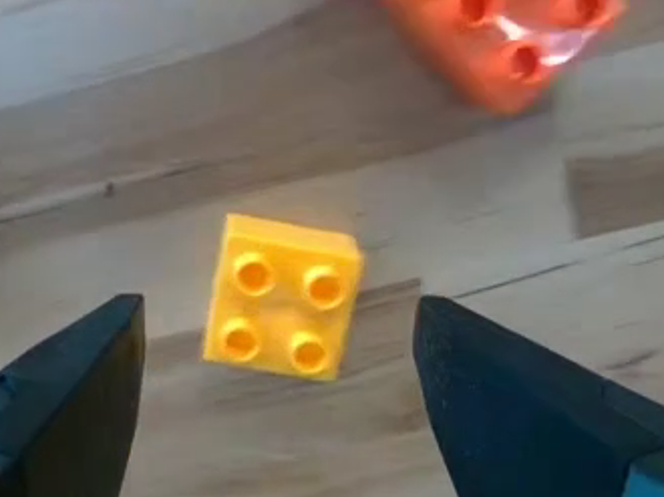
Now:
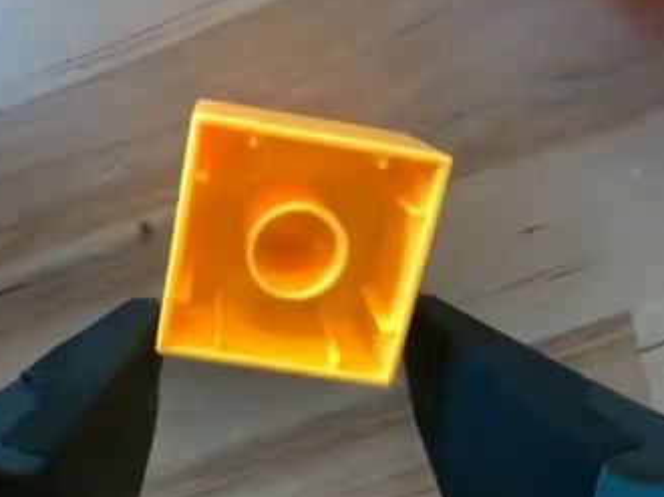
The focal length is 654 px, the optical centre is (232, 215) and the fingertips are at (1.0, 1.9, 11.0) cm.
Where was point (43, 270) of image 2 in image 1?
[42, 207]
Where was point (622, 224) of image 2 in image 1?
[417, 218]
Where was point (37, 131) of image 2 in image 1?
[48, 119]
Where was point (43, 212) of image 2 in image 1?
[46, 170]
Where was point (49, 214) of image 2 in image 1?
[50, 172]
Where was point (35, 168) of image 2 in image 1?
[45, 141]
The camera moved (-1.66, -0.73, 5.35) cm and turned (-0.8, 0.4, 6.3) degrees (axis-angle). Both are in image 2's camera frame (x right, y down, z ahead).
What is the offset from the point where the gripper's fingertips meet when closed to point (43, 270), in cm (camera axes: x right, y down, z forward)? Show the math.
In image 1: (42, 207)
Lens distortion: small
Corrected for the turn = (42, 207) rotated by (0.8, -0.4, -6.3) degrees = (37, 219)
Disparity in y = 219 - 270 = -51 px
Pixels from centre = 219 - 215 = 4 px
Depth = (focal length * move down - pixels from centre * move ahead) / disparity = (654 * (-0.73) - 4 * 5.35) / (-51) = (-477.42 - 21.4) / (-51) = -498.82 / (-51) = 9.8 cm
Right of the camera = (x - centre x) * depth / focal length = (43 - 232) * 9.8 / 654 = -2.8 cm
Down from the camera = (y - centre y) * depth / focal length = (270 - 215) * 9.8 / 654 = 0.8 cm
Offset = (right, down, depth) - fingertips = (-2.8, 0.8, 9.8) - (1.0, 1.9, 11.0) = (-3.8, -1.1, -1.2) cm
Between the fingers? maybe
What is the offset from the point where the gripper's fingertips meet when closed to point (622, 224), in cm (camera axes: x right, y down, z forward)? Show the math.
In image 1: (417, 218)
Lens distortion: small
Corrected for the turn = (417, 218) rotated by (0.8, -0.4, -6.3) degrees = (411, 189)
Disparity in x = 411 - 622 = -211 px
Pixels from centre = 411 - 232 = 179 px
Depth = (focal length * move right - pixels from centre * move ahead) / disparity = (654 * (-1.66) - 179 * 5.35) / (-211) = (-1085.64 - 957.65) / (-211) = -2043.29 / (-211) = 9.7 cm
Right of the camera = (x - centre x) * depth / focal length = (622 - 232) * 9.7 / 654 = 5.8 cm
Down from the camera = (y - centre y) * depth / focal length = (224 - 215) * 9.7 / 654 = 0.1 cm
Offset = (right, down, depth) - fingertips = (5.8, 0.1, 9.7) - (1.0, 1.9, 11.0) = (4.8, -1.8, -1.3) cm
Between the fingers? no
